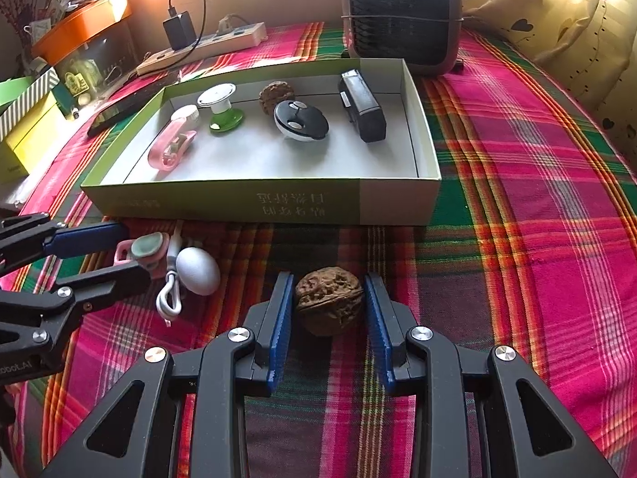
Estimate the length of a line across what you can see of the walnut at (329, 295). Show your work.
Physical size ≈ 2.9 cm
Edge pixels: (329, 266), (329, 336)
Apparent size = 336 − 266 = 70 px
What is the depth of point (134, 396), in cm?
4.9
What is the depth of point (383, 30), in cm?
22.4
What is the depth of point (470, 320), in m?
0.111
